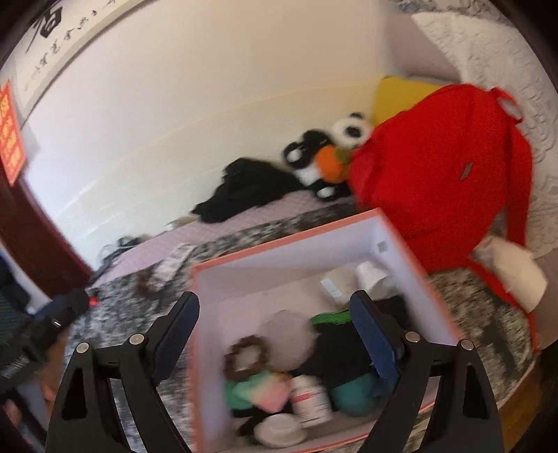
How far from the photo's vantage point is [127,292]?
551mm

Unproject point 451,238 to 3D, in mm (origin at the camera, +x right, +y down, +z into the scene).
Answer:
(351, 2, 317)

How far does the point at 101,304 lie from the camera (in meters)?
0.542

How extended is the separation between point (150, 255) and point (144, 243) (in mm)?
120

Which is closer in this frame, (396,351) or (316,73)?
(396,351)

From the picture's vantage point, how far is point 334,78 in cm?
53.5

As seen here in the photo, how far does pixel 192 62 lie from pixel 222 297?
2.182ft

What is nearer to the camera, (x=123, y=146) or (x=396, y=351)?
(x=396, y=351)

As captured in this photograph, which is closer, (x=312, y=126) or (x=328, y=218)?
(x=328, y=218)

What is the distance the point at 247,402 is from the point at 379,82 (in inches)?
36.85

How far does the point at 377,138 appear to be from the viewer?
1.271ft

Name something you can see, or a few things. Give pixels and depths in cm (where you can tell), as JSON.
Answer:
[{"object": "white pill bottle", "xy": [310, 401], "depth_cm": 22.9}, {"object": "white tube", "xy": [371, 275], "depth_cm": 34.8}, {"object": "white lid", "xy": [279, 432]}, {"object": "brown hair ring", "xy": [244, 359]}, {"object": "pink box", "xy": [256, 296], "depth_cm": 43.7}]

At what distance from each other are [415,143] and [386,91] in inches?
14.09

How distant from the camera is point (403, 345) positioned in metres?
0.066

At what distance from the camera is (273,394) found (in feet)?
0.859

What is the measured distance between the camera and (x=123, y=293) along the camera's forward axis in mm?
550

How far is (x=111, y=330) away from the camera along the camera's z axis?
45.4 cm

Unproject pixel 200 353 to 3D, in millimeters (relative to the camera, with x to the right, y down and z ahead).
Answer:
(-111, 175, 275)
